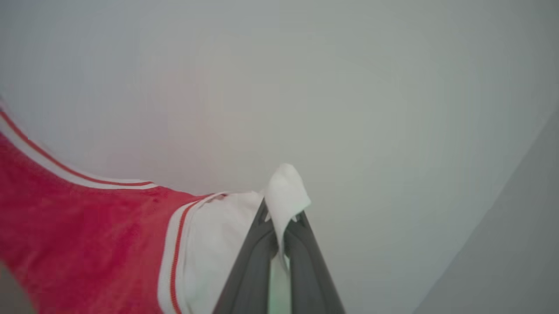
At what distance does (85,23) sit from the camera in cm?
19.8

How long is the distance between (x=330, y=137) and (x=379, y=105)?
49 mm

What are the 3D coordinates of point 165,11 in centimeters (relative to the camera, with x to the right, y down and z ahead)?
(-9.8, -12.5, 18.1)

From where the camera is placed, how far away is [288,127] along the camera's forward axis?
205 mm

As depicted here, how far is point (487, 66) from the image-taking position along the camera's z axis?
20.3cm

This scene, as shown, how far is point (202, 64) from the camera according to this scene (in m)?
0.193

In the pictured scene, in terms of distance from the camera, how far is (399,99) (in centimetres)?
18.7

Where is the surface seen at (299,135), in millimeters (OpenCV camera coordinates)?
(20, -20, 204)

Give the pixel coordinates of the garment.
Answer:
(87, 236)

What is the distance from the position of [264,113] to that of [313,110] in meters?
0.046

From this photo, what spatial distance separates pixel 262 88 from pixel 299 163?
0.080 metres

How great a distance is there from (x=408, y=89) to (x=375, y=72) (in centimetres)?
3.2

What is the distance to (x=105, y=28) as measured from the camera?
0.196m

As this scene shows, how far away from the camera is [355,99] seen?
0.185 m

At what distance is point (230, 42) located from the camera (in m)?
0.184
